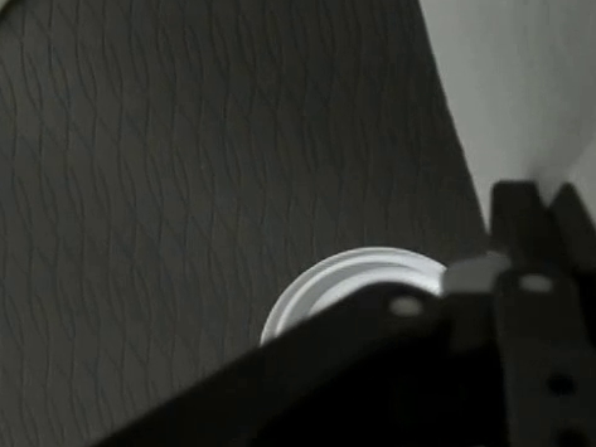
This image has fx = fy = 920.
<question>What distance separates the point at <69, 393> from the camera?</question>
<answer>38.8 centimetres</answer>
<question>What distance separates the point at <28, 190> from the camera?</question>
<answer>36.9 centimetres</answer>
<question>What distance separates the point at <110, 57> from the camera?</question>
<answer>35.5 centimetres</answer>
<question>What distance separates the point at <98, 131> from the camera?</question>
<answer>36.2 centimetres</answer>
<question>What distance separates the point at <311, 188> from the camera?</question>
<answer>36.4 centimetres</answer>
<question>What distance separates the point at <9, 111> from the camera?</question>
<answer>36.1 centimetres</answer>
